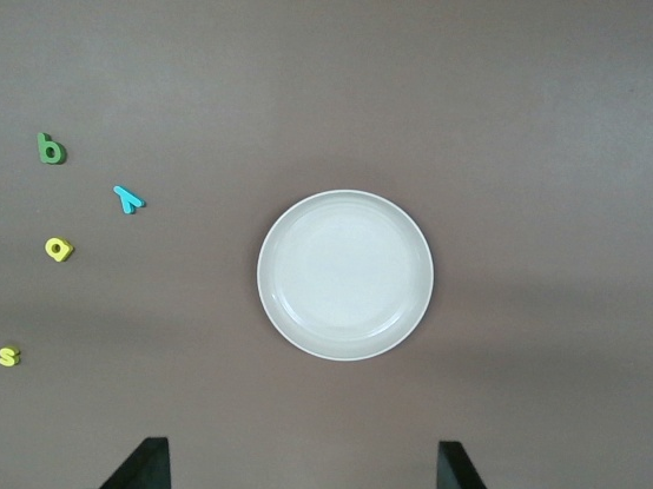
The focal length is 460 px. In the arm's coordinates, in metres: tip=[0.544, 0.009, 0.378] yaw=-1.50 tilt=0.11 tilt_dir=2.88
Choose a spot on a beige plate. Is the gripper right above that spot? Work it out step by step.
Beige plate: at (344, 275)
Going straight down, the gripper lands at: (336, 265)
Error right in the picture ≈ 0.009 m
Error up in the picture ≈ -0.012 m
Picture right, in the arm's axes = (cos(yaw), sin(yaw)) = (cos(-1.50), sin(-1.50)) = (0.071, -0.997)
Picture up, in the arm's axes = (-sin(yaw), cos(yaw)) = (0.997, 0.071)
Move = error right × picture right + error up × picture up = 0.009 × (0.071, -0.997) + (-0.012) × (0.997, 0.071) = (-0.011, -0.010) m
Goal = tip + move = (0.544, 0.009) + (-0.011, -0.010) = (0.533, -0.001) m
Distance to move = √((-0.011)² + (-0.010)²) = 0.015 m
Lined up (within 0.02 m)? 0.015 < 0.02, so yes
